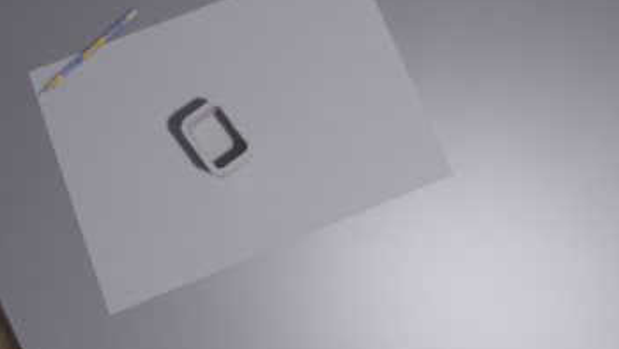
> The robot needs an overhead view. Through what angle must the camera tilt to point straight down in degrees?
7
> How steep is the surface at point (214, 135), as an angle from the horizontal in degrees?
0
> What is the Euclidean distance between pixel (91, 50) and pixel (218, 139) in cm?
18
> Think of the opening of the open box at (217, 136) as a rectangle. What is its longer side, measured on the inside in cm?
6
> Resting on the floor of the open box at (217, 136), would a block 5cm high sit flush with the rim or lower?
No
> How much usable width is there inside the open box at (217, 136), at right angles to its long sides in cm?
4
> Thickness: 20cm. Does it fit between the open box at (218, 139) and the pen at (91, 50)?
No
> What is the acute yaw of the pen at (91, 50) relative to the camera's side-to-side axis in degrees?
44
